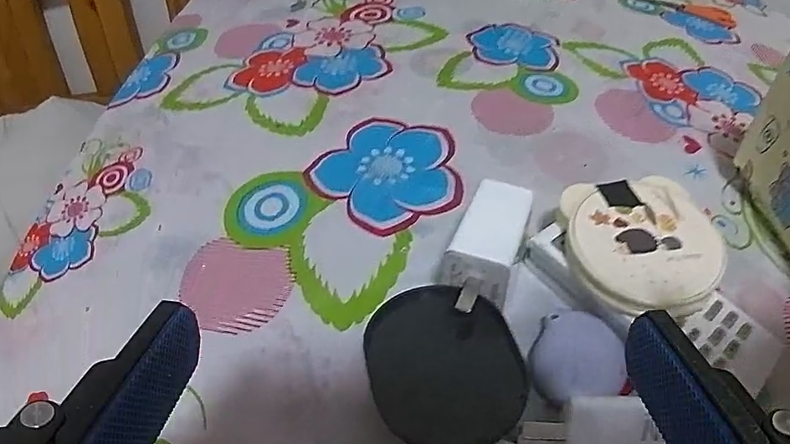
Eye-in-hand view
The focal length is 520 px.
If the wrist rolled 180 degrees so the camera is upside down, would the cream bear-shaped compact show up to the left or right of the white plug adapter?
Answer: left
Which way would a fan aimed from the cream bear-shaped compact at the white plug adapter push the air, left or right as seen by the camera?
Answer: left
Using the usual image convention with the origin at the top-left corner, which has a smaller row index: the black round disc or the white plug adapter?
Answer: the white plug adapter
If the image is read out row by row starting from the top, is the black round disc reached before the white plug adapter?
Answer: no
